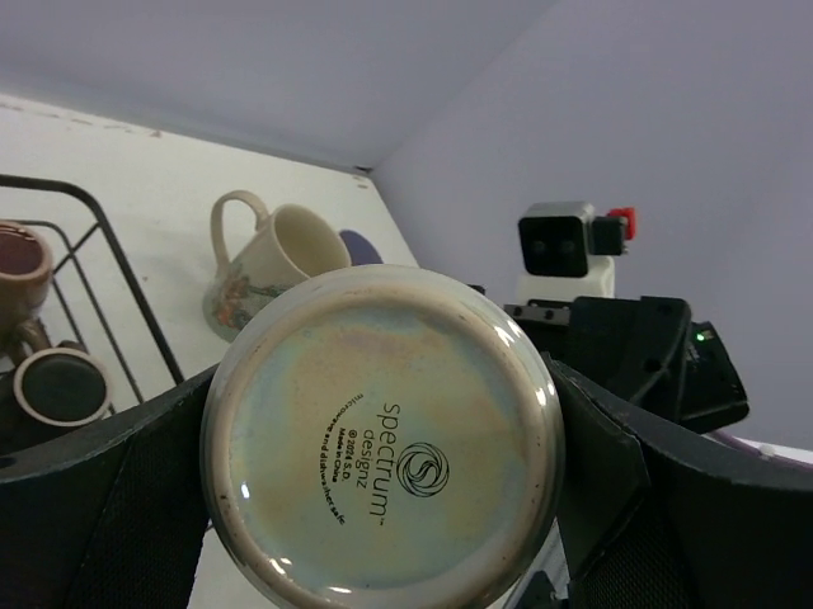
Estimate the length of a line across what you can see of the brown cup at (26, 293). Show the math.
True span ≈ 7.2 cm
Edges: (26, 227), (26, 341)
Apparent span = 341 − 227 = 114 px
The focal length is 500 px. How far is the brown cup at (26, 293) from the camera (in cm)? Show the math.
Distance from the camera = focal length × true span ÷ apparent span = 500 × 7.2 ÷ 114 = 31.6 cm
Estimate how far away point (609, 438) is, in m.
0.093
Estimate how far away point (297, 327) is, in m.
0.112
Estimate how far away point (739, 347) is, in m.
0.733
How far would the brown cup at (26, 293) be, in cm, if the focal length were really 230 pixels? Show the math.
Distance from the camera = focal length × true span ÷ apparent span = 230 × 7.2 ÷ 114 = 14.5 cm
